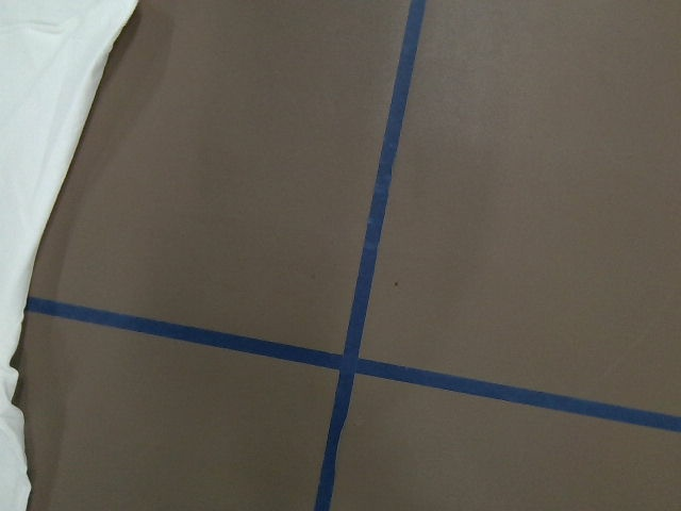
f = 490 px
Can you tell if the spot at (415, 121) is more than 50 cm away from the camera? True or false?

false

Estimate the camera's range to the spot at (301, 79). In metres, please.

0.324 m

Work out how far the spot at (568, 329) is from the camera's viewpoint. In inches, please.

12.5 in

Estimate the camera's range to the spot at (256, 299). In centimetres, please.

32.2 cm

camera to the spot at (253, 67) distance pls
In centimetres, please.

32.5 cm

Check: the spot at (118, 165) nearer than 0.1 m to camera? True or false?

false

